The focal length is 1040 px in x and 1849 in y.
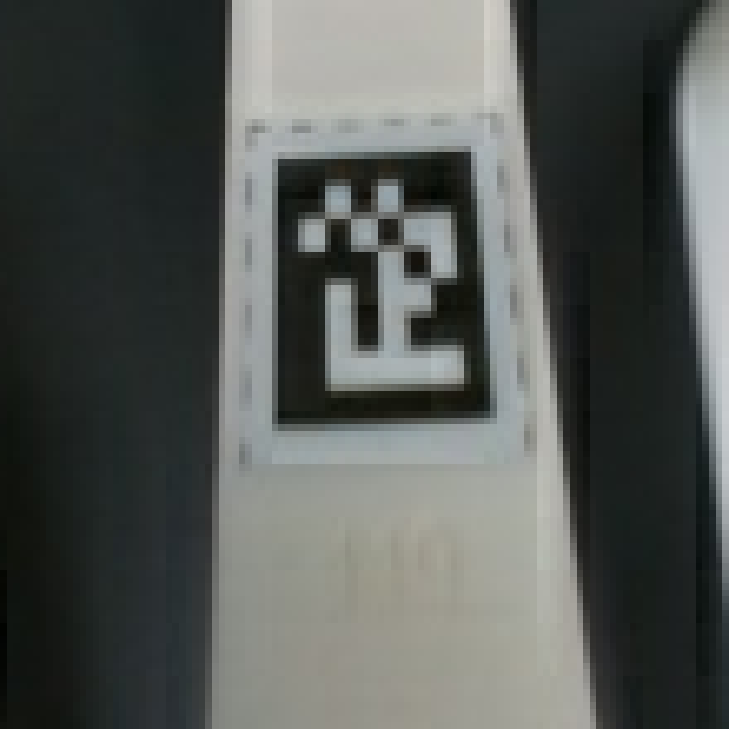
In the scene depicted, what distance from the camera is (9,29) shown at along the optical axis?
189mm

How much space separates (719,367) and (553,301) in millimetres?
31

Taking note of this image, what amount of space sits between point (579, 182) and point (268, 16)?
10.0 cm

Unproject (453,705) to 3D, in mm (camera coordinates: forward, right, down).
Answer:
(86, 7, 16)

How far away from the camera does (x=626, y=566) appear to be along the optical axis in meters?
0.207

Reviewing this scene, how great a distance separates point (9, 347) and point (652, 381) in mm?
122

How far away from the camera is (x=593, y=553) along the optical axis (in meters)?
0.206

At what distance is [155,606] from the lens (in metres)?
0.200

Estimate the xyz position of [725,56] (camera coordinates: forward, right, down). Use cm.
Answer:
(18.1, 6.1, -2.9)

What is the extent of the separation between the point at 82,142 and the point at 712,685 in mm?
136

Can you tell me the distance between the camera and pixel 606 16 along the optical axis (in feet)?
0.647

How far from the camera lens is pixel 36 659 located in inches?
7.82

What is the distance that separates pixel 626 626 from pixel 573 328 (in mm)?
36

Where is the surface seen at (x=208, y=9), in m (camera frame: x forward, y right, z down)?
(0.192, -0.028, -0.036)

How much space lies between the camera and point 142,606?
7.86 inches

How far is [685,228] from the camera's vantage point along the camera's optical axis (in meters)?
0.202

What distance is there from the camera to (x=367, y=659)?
87mm
